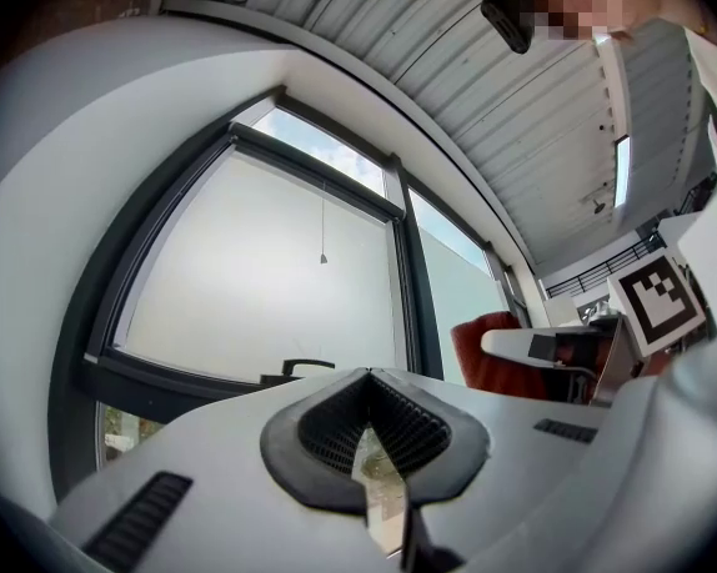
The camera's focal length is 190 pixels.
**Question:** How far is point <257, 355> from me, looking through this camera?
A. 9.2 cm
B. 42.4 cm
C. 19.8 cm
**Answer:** B.

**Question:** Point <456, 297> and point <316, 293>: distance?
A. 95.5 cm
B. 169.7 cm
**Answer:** A.

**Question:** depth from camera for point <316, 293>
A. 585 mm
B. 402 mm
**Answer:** A.

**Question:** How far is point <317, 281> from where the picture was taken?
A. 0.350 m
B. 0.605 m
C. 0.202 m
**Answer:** B.

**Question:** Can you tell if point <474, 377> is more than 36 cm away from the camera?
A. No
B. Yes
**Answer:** A.

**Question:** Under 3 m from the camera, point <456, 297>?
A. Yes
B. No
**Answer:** A.

